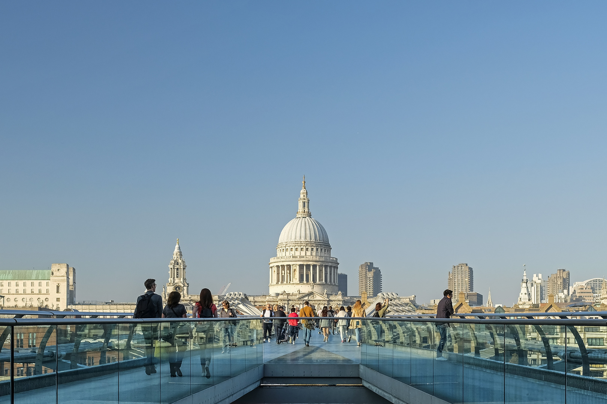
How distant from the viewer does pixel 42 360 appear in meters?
6.65

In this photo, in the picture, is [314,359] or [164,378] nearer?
[164,378]

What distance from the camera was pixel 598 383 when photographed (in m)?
6.32

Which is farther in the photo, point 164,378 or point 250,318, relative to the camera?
point 250,318

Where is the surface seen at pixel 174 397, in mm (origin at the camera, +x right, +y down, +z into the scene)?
(-1616, 2439, 9852)

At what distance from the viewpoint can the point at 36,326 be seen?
6395 millimetres

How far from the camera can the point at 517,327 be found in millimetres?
7691

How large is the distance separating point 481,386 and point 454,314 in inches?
243

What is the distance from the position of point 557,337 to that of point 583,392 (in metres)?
0.55

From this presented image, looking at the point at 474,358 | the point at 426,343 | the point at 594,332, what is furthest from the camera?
the point at 426,343

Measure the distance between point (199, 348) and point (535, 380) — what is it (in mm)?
5315

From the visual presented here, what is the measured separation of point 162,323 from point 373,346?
20.3 feet

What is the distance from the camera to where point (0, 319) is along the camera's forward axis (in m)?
5.88

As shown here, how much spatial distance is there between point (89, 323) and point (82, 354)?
0.30 m

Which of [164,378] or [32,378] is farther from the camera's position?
[164,378]

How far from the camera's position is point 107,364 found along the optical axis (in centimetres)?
790

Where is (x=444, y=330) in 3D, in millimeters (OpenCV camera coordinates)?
(1824, 1659, 10203)

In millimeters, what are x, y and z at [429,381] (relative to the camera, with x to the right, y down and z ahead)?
(1727, 2454, 10781)

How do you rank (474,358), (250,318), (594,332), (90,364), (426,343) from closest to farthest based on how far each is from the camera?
(594,332)
(90,364)
(474,358)
(426,343)
(250,318)

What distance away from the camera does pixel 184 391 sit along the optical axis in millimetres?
10297

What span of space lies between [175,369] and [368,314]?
70.9 m

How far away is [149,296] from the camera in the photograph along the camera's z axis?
1142cm

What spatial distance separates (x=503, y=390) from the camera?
8.06 metres
